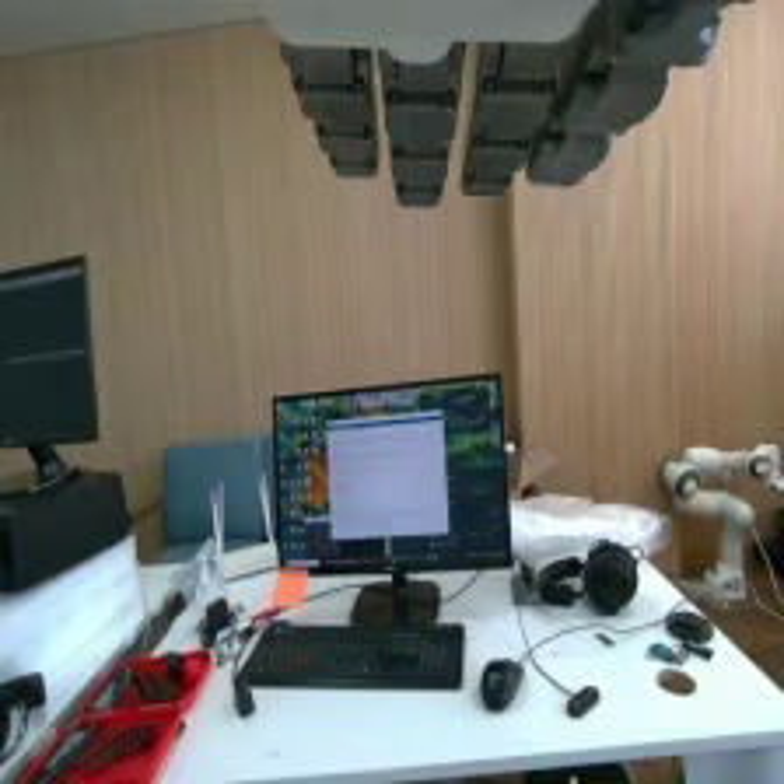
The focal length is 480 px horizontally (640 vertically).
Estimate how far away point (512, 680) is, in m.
0.834
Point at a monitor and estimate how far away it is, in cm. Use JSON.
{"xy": [390, 474], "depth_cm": 111.4}
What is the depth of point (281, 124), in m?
2.715
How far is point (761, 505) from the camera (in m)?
2.746
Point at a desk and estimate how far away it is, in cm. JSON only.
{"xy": [418, 722], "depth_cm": 81.3}
